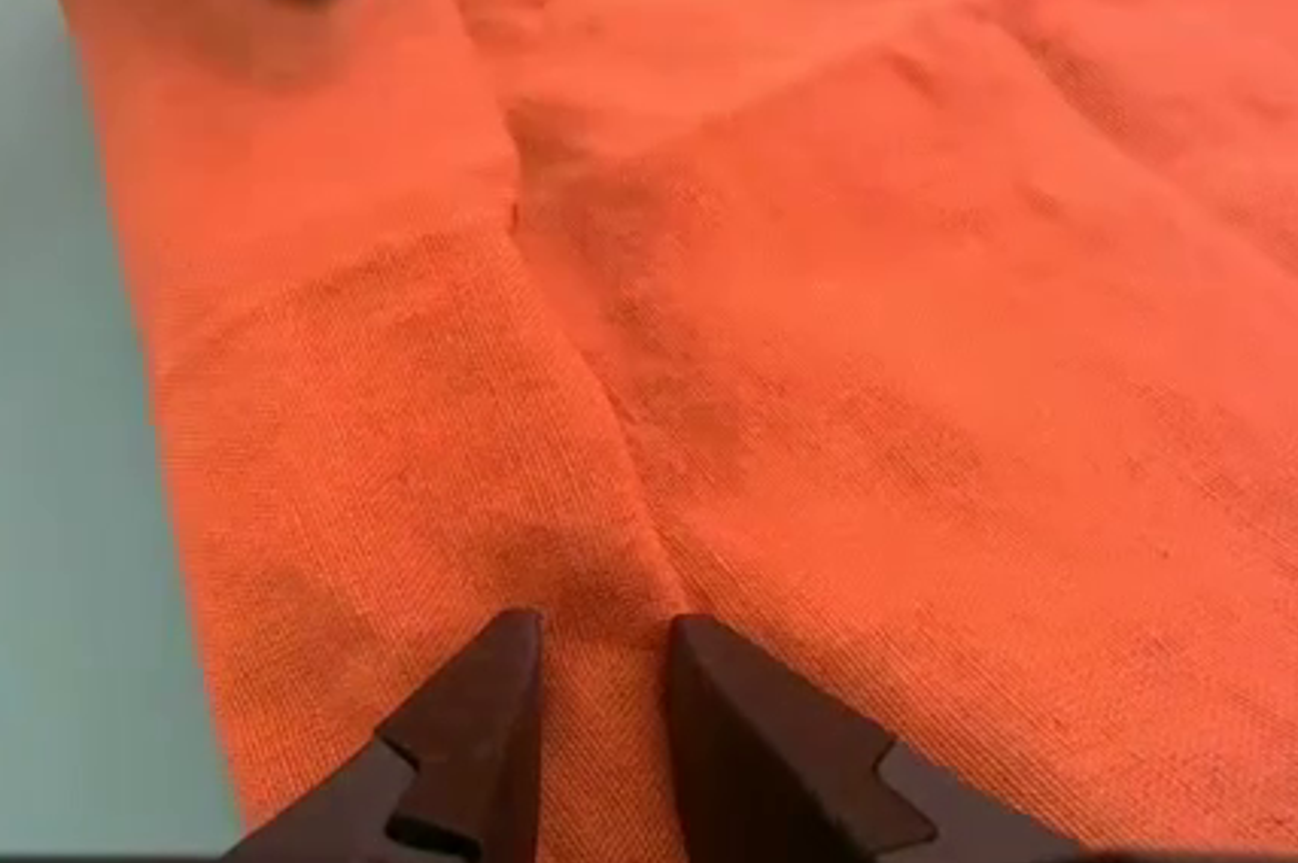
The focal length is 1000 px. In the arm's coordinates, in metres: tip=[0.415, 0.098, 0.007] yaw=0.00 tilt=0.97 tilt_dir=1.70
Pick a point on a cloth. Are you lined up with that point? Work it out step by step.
Cloth: at (892, 305)
Where the gripper would land if it went straight down: (607, 674)
Gap right in the image ≈ 0.043 m
Gap up in the image ≈ 0.055 m
Image right, in the arm's axes = (cos(yaw), sin(yaw)) = (cos(0.00), sin(0.00)) = (1.000, 0.000)
Image up, in the arm's axes = (-sin(yaw), cos(yaw)) = (0.000, 1.000)
Move = gap right × image right + gap up × image up = 0.043 × (1.000, 0.000) + 0.055 × (0.000, 1.000) = (0.043, 0.055) m
New position = tip + move = (0.415, 0.098) + (0.043, 0.055) = (0.458, 0.153) m
Length of the move = √(0.043² + 0.055²) = 0.070 m
Lined up (within 0.02 m)? 0.070 ≥ 0.02, so no
